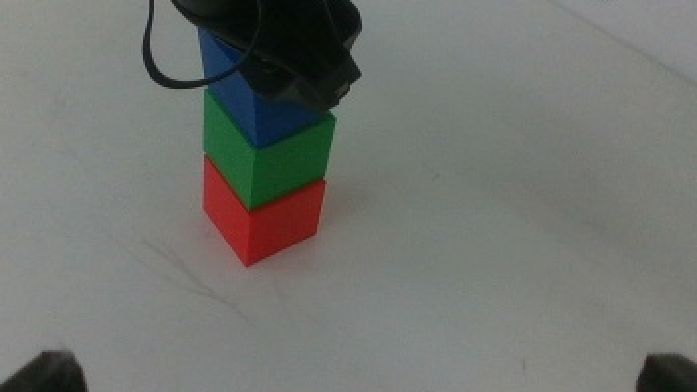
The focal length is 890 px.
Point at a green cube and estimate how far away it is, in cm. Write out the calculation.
Position in the image: (274, 171)
Edges: (205, 145), (326, 168)
Size in pixels = √((326 − 205)² + (168 − 145)²) = 123 px
True size ≈ 6.7 cm
Distance = focal length × true size / size in pixels = 890 × 6.7 / 123 = 48.5 cm
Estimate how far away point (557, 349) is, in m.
0.53
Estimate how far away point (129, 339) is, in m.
0.49
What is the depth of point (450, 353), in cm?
51.4
